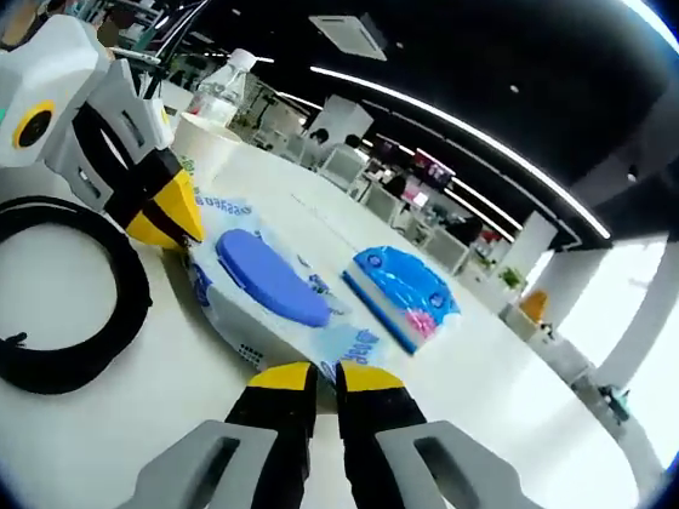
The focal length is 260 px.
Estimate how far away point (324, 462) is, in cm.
10.1
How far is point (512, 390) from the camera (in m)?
0.292
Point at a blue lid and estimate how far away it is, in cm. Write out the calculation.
Pixel: (251, 262)
Edges: (221, 236), (321, 326)
Apparent size = √((321 - 221)² + (326 - 236)²) = 135 px
Real size ≈ 9.6 cm
Distance from the camera = focal length × real size / apparent size = 260 × 9.6 / 135 = 18.5 cm
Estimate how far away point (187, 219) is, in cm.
15.2
